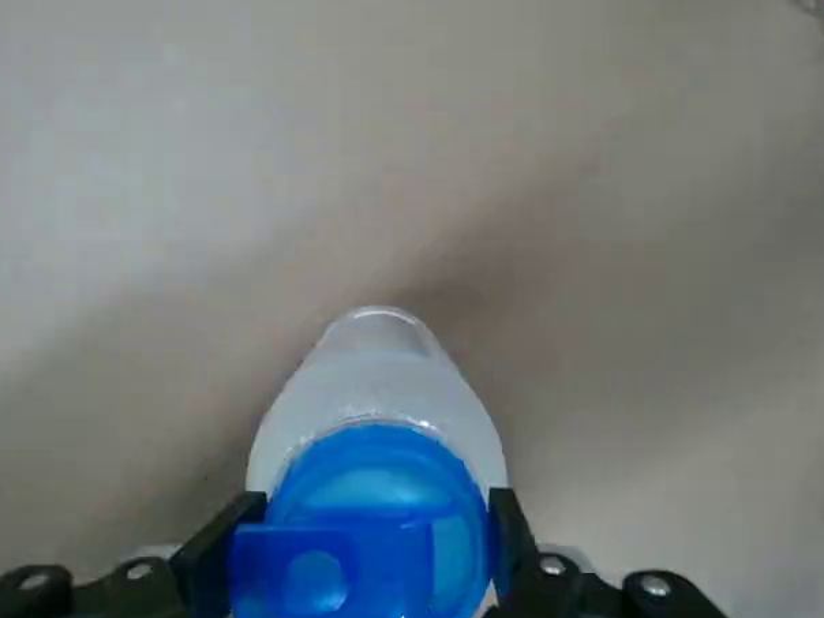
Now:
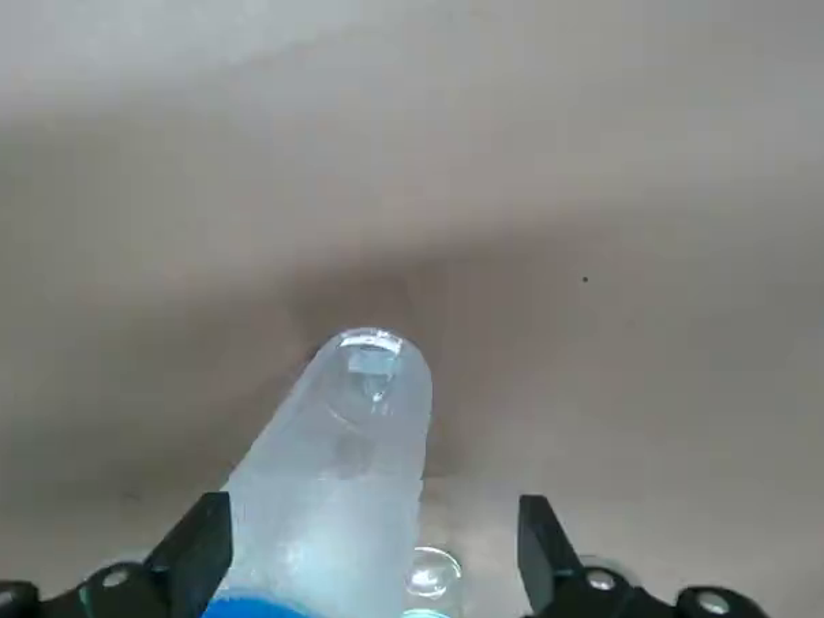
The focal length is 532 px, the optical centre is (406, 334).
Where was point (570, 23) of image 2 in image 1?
[464, 147]
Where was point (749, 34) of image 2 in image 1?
[596, 112]
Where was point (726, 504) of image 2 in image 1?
[723, 452]
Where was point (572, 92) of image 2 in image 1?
[483, 193]
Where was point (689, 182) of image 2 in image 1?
[595, 225]
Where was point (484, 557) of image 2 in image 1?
hidden
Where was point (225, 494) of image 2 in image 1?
on the gripper
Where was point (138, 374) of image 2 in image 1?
hidden
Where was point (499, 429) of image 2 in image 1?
[523, 459]
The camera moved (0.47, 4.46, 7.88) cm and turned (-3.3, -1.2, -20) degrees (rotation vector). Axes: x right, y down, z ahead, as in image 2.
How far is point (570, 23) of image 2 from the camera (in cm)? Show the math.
Match in image 1: (464, 147)
Lens distortion: small
With the camera's turn undone = (464, 147) rotated by (3.3, 1.2, 20) degrees = (544, 146)
Disparity in y = 146 - 23 = 123 px
Pixels from centre = 146 - 334 = -188 px
Depth = (focal length · move down - pixels from centre · move ahead) / disparity = (532 · 4.46 - (-188) · 7.88) / 123 = (2372.72 - (-1481.44)) / 123 = 3854.16 / 123 = 31.3 cm
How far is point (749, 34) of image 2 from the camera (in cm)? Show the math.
Match in image 1: (596, 112)
Lens distortion: small
With the camera's turn undone = (596, 112) rotated by (3.3, 1.2, 20) degrees = (685, 157)
Disparity in y = 157 - 34 = 123 px
Pixels from centre = 157 - 334 = -177 px
Depth = (focal length · move down - pixels from centre · move ahead) / disparity = (532 · 4.46 - (-177) · 7.88) / 123 = (2372.72 - (-1394.76)) / 123 = 3767.48 / 123 = 30.6 cm
